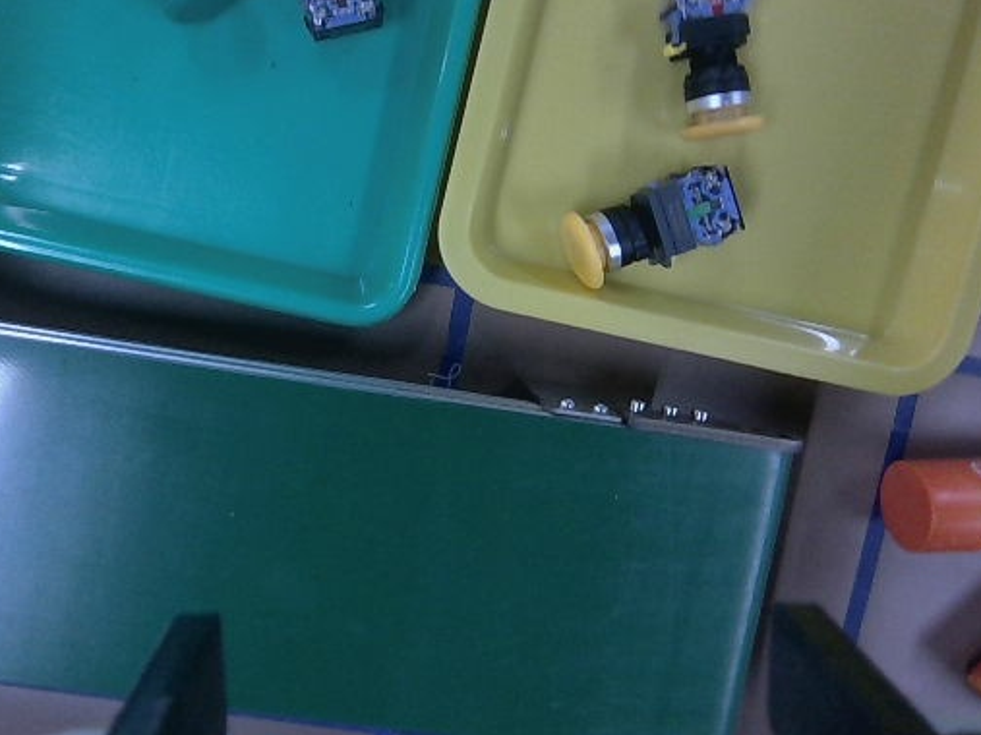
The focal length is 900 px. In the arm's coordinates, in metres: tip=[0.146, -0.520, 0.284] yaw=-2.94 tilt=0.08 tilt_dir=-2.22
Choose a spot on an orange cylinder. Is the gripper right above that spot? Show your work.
Orange cylinder: at (943, 505)
Where the gripper would land: (423, 413)
Gap right in the picture ≈ 0.249 m
Gap up in the picture ≈ -0.060 m
Picture right, in the arm's axes = (cos(yaw), sin(yaw)) = (cos(-2.94), sin(-2.94)) = (-0.980, -0.200)
Picture up, in the arm's axes = (-sin(yaw), cos(yaw)) = (0.200, -0.980)
Move = gap right · picture right + gap up · picture up = 0.249 · (-0.980, -0.200) + (-0.060) · (0.200, -0.980) = (-0.256, 0.009) m
Goal = tip + move = (0.146, -0.520) + (-0.256, 0.009) = (-0.110, -0.511) m
Length of the move = √((-0.256)² + 0.009²) = 0.256 m
Lined up (within 0.02 m)? 0.256 ≥ 0.02, so no
